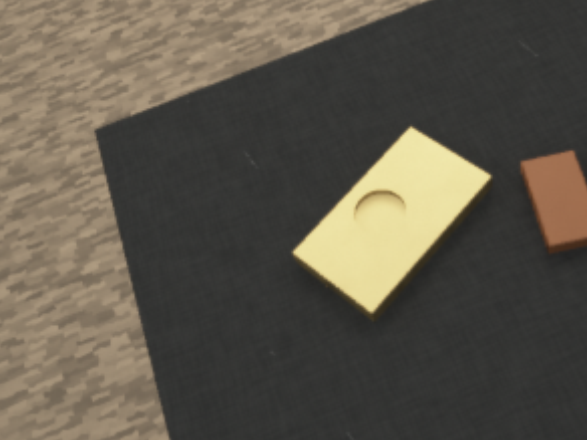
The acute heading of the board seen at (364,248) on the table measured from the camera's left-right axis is 47°.
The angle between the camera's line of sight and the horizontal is 59°.
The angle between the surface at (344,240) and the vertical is 90°.
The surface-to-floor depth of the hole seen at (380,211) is 0.5 cm.
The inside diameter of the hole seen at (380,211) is 3.2 cm.
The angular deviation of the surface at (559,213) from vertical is 90°.
